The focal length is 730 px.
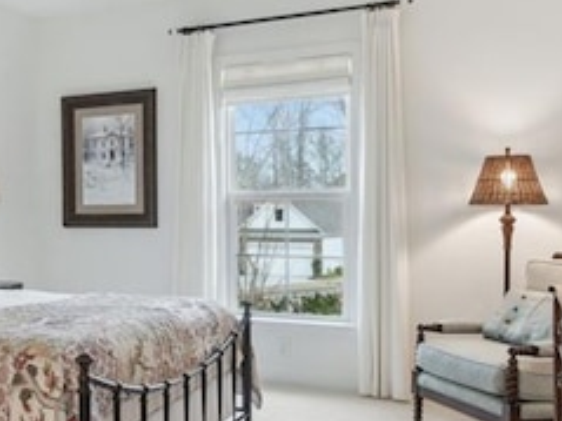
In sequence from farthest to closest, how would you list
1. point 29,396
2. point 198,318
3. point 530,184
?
point 530,184 > point 198,318 > point 29,396

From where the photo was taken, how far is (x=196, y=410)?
3.45 m

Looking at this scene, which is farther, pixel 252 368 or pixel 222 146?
pixel 222 146

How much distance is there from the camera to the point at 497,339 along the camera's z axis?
417cm

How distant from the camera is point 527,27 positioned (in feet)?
15.6

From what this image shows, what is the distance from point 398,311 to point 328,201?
89cm

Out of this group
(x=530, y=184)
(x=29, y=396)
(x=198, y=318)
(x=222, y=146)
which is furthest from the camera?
(x=222, y=146)

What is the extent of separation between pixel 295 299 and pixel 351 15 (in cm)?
199

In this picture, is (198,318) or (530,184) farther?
(530,184)

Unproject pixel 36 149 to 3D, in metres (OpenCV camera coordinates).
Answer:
(-2.02, -0.50, 5.77)

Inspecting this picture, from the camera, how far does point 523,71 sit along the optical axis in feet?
15.6

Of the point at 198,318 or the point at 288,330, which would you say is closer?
the point at 198,318

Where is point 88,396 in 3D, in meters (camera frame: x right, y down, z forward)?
(-0.64, 0.62, 2.35)

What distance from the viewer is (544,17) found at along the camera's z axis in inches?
186

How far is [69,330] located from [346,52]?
121 inches

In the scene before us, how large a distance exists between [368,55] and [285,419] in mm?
2367

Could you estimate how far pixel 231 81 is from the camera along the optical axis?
17.4ft

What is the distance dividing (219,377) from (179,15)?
9.60ft

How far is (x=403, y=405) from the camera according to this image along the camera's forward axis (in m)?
4.78

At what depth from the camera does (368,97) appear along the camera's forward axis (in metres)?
4.94

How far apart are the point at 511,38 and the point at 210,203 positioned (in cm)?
219

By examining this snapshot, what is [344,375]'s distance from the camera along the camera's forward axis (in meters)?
5.11

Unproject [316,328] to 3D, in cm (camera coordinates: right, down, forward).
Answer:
(21, 81, 516)
